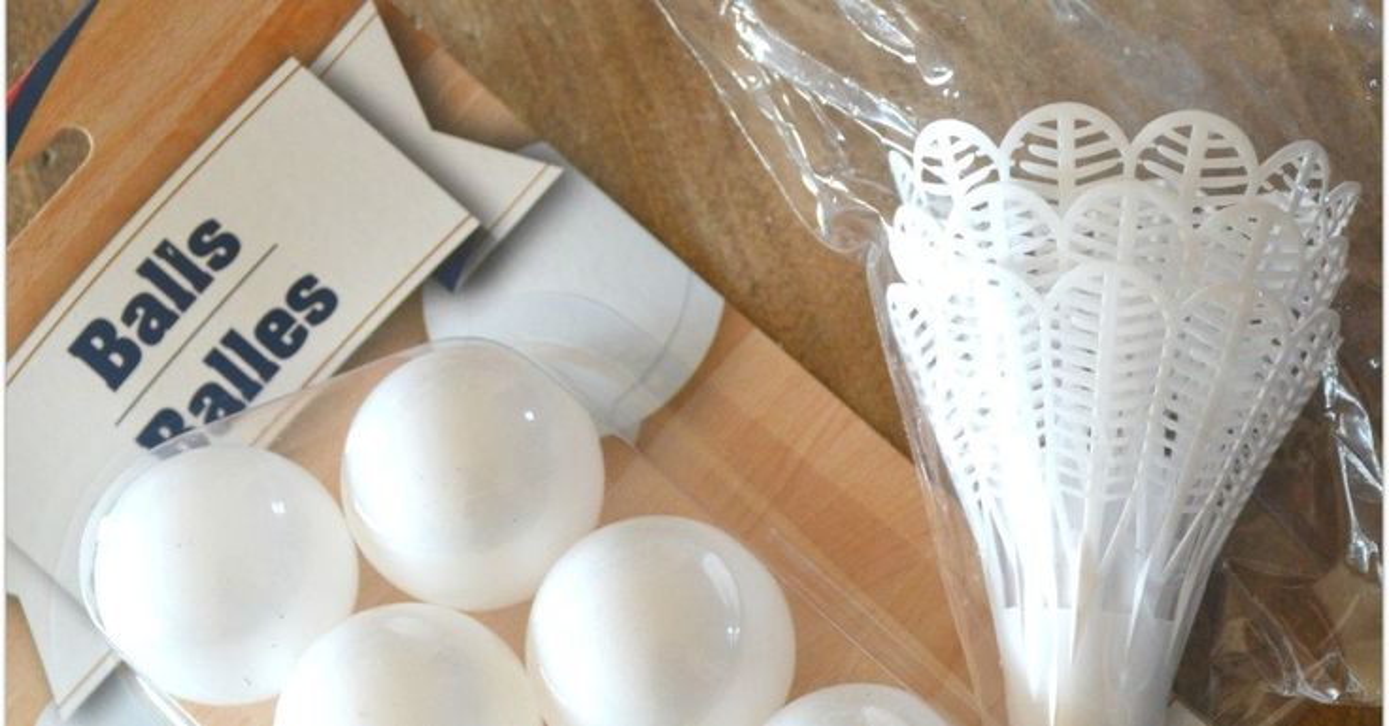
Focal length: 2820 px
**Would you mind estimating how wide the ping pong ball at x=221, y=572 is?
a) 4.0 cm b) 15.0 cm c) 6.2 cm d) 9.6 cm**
a)

